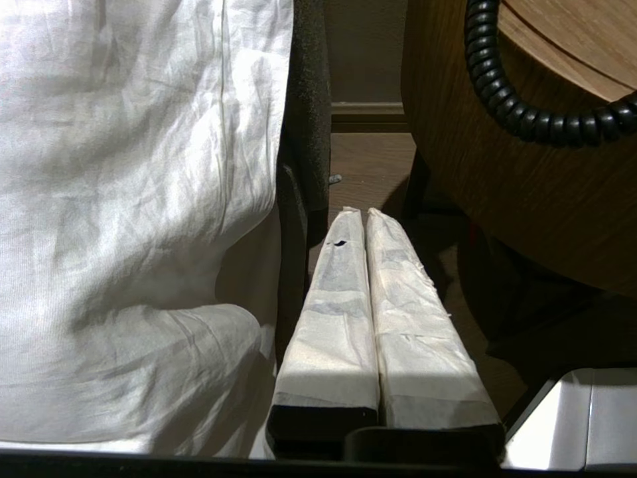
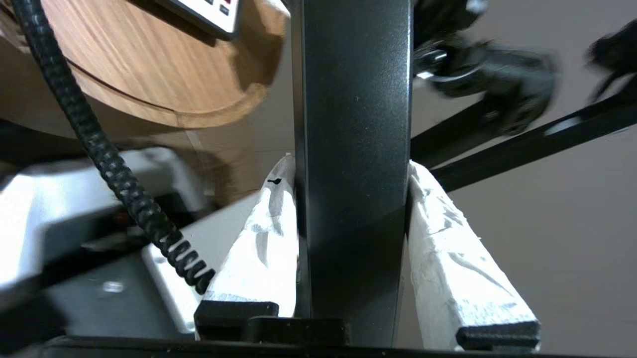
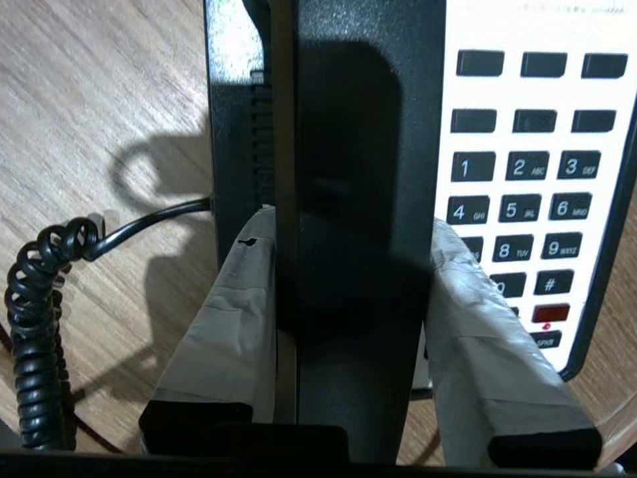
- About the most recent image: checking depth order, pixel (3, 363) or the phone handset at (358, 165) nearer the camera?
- The phone handset at (358, 165) is the nearer one.
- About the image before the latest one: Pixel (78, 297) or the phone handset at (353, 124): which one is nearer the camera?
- The phone handset at (353, 124) is closer.
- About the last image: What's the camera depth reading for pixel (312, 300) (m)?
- I'd estimate 0.117 m.
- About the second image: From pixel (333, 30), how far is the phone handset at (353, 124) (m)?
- Approximately 0.028 m.
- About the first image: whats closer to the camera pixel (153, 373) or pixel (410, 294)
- Pixel (410, 294) is the nearer one.
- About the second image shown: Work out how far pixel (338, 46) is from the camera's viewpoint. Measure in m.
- That's 0.097 m.
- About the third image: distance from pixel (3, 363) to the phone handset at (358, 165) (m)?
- Just about 0.168 m.
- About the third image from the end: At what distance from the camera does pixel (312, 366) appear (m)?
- Roughly 0.082 m.
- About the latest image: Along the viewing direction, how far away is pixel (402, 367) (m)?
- Looks like 0.128 m.
